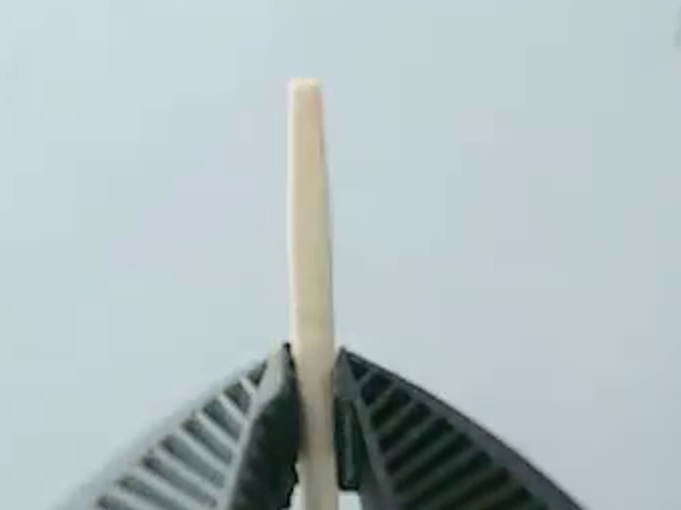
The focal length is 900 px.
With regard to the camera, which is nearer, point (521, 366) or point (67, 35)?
point (67, 35)

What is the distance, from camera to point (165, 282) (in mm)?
479

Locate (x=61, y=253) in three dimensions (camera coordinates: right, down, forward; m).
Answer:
(-0.142, -0.001, 0.473)

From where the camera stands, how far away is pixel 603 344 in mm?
498

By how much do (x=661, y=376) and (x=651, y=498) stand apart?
7.8 centimetres

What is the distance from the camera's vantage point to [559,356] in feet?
1.640

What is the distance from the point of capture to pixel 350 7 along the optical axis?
1.427 ft

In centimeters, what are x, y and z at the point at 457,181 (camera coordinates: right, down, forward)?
(6.0, -3.8, 46.5)

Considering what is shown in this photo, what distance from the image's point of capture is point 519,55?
1.456 ft

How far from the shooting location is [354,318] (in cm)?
48.9

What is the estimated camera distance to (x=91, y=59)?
442 millimetres

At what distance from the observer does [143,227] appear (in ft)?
1.540

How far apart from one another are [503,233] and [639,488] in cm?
18.0

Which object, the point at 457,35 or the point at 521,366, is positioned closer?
the point at 457,35

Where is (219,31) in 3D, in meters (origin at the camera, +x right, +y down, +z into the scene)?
(-0.058, -0.108, 0.438)

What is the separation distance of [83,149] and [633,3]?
28.2cm

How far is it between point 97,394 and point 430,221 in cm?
20.1

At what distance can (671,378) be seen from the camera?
0.505 m

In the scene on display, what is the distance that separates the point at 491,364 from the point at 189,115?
0.689ft

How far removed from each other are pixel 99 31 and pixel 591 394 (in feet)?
1.064
